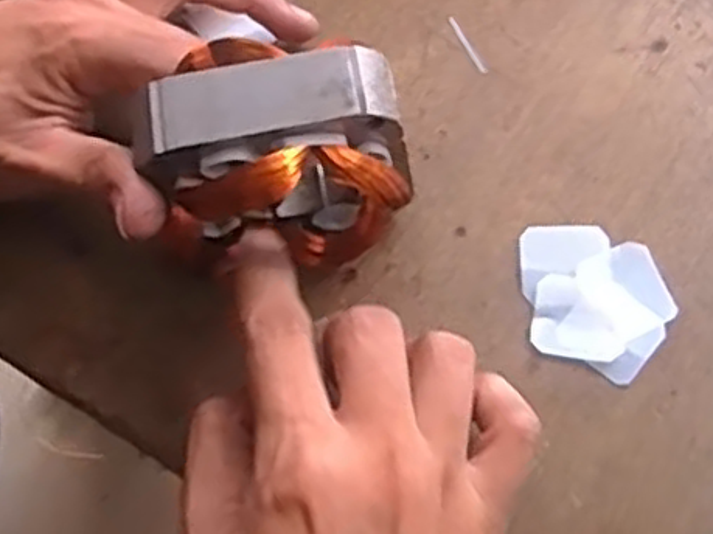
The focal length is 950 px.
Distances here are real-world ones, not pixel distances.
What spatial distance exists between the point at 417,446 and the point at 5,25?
0.195 meters

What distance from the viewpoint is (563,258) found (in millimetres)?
339

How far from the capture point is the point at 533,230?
0.345 meters

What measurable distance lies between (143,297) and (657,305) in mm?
181

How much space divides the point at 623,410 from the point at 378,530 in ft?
0.338

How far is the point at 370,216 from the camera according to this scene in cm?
33.4

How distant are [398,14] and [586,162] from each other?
101 mm

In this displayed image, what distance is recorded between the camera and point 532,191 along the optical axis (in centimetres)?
35.2

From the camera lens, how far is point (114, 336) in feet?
1.157

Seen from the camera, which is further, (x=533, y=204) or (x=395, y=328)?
(x=533, y=204)

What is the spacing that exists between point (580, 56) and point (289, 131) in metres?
0.144

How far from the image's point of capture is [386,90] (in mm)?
292

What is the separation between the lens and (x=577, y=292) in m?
0.335

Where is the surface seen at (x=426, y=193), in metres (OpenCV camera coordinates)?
(0.027, -0.028, 0.358)

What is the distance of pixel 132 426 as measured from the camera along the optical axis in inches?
13.41

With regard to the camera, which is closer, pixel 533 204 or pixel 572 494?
pixel 572 494

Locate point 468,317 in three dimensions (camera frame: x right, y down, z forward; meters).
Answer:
(0.041, 0.018, 0.341)

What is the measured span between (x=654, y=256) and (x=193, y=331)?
0.164 meters

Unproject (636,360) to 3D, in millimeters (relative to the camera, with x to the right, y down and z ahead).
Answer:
(97, 33, 324)

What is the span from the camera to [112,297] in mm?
359
